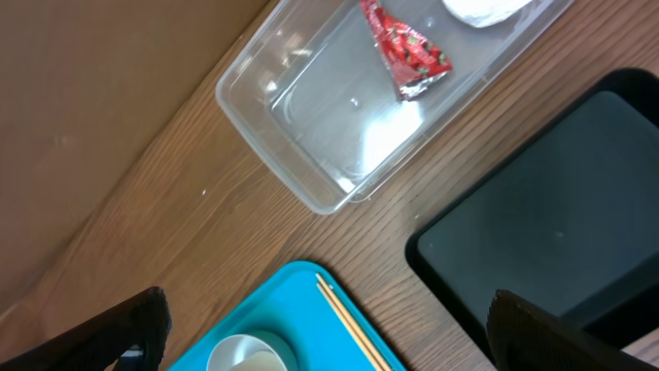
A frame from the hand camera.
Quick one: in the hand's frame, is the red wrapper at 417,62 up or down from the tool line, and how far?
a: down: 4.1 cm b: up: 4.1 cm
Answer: b: up: 4.1 cm
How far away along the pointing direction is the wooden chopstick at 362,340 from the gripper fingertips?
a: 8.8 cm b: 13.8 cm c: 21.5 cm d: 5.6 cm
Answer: c: 21.5 cm
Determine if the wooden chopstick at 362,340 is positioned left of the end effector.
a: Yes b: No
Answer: b: No
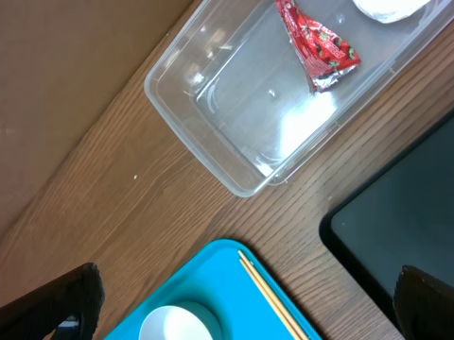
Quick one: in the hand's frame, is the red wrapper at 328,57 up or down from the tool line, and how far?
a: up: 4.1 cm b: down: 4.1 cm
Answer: a: up: 4.1 cm
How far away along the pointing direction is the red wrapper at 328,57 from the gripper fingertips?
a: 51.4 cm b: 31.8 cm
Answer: b: 31.8 cm
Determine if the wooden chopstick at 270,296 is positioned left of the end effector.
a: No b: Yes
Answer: a: No
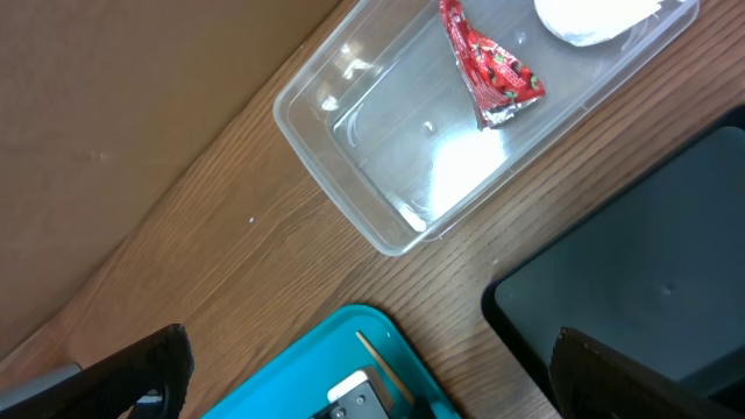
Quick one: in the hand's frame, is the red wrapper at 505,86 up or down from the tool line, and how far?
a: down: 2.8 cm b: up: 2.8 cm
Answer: b: up: 2.8 cm
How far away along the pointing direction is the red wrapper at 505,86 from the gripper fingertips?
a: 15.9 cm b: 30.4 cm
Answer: b: 30.4 cm
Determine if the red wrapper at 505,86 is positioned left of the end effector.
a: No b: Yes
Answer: a: No
